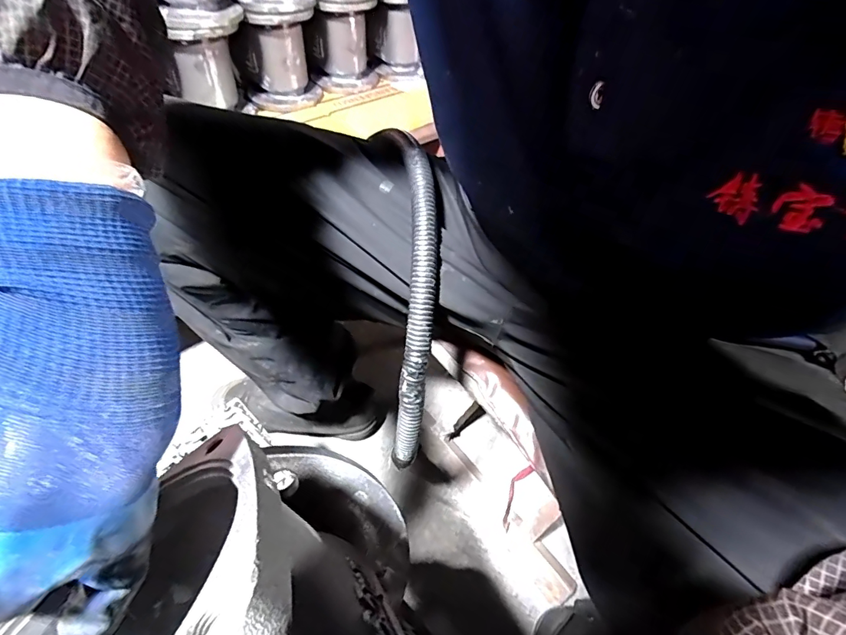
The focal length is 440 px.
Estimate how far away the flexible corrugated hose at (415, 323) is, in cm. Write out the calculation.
Edge pixels: (388, 128), (411, 464)
Real size ≈ 28.7 cm
Size in pixels = √((411 - 388)² + (464 - 128)²) = 337 px
Depth = focal length × real size / size in pixels = 440 × 28.7 / 337 = 37.5 cm
